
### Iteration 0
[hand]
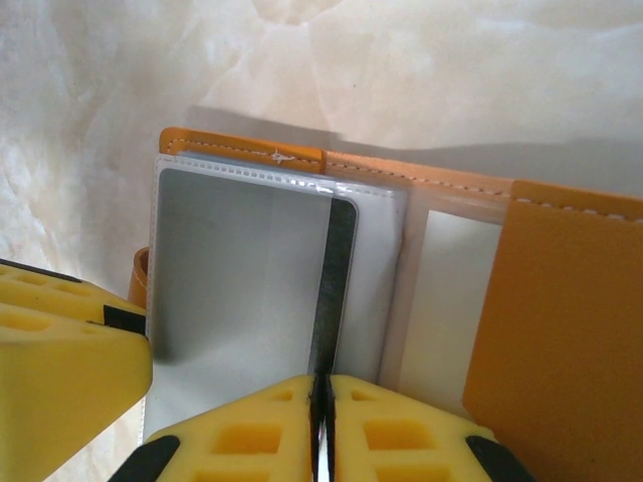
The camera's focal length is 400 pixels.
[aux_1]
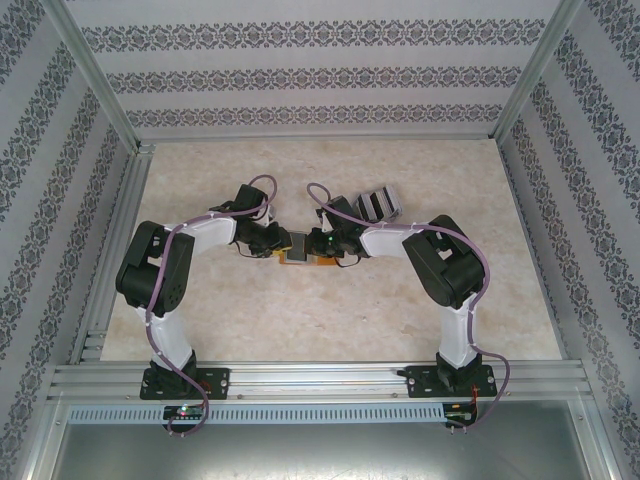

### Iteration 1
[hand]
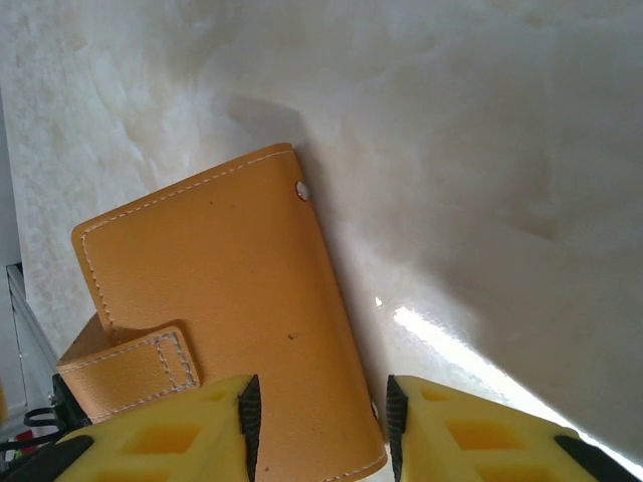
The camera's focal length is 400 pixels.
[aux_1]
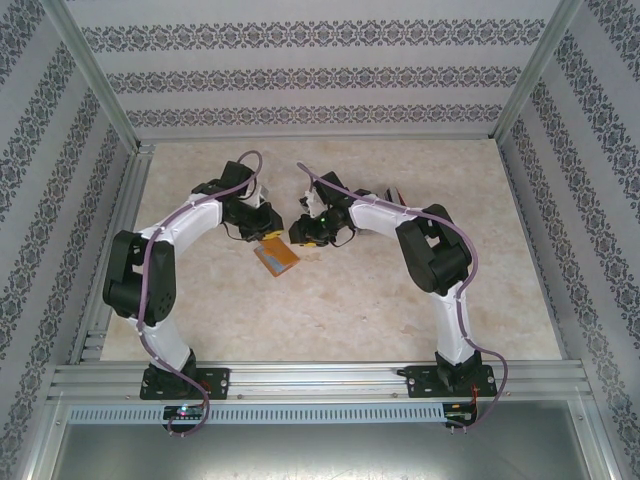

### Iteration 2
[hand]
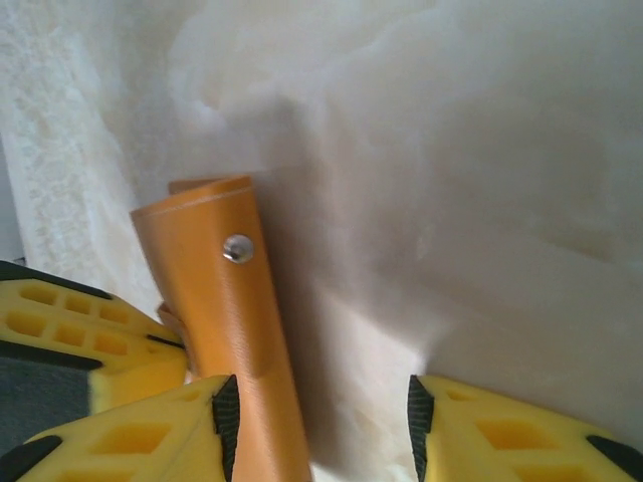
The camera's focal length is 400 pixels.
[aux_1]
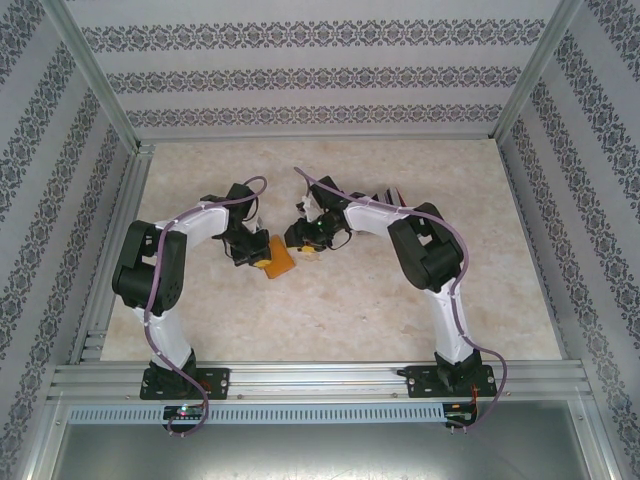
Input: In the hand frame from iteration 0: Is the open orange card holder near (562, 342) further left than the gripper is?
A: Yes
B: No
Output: B: No
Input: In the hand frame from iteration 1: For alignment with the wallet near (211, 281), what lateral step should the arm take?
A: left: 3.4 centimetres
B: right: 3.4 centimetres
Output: A: left: 3.4 centimetres
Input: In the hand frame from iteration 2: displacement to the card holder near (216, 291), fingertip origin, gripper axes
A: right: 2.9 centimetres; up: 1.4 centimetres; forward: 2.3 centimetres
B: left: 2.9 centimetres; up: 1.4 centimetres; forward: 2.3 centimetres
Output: B: left: 2.9 centimetres; up: 1.4 centimetres; forward: 2.3 centimetres
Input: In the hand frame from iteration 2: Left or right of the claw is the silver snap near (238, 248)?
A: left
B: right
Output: A: left
